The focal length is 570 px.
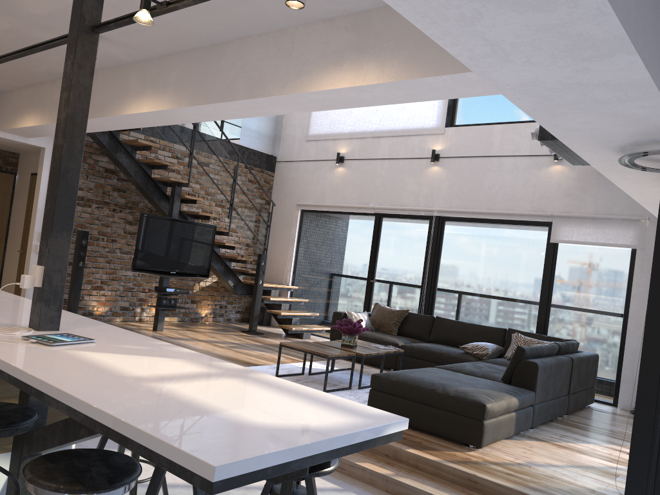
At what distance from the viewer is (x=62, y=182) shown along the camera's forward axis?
262cm

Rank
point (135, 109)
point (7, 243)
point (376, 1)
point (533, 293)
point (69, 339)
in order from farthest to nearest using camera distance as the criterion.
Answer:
point (7, 243) → point (533, 293) → point (135, 109) → point (376, 1) → point (69, 339)

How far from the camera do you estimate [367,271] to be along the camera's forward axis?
8751 mm

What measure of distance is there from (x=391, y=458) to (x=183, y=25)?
3.28 metres

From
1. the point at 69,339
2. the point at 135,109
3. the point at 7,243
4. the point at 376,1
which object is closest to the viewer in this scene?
the point at 69,339

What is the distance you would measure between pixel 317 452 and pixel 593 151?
2.75 meters

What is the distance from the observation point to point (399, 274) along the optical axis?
840 centimetres

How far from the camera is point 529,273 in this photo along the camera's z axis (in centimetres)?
721

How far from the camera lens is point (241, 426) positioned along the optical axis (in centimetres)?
156

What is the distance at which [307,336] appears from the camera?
8.73m

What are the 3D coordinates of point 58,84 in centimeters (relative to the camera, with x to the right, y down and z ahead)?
(-271, -172, 571)

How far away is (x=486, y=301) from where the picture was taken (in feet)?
24.7

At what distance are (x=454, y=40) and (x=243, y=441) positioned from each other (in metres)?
1.58

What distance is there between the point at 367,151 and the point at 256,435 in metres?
7.72

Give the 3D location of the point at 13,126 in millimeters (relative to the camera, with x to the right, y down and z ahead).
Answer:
(-3497, -1438, 6309)

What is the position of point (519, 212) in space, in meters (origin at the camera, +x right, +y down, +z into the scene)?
(2.40, -0.56, 7.22)

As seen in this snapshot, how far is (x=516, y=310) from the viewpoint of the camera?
7.27 m

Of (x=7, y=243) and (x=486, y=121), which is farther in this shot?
(x=7, y=243)

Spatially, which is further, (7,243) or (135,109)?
(7,243)

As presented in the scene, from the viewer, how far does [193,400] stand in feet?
5.78

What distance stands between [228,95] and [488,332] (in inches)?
172

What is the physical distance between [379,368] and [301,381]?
5.25 ft

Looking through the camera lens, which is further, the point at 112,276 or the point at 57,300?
the point at 112,276
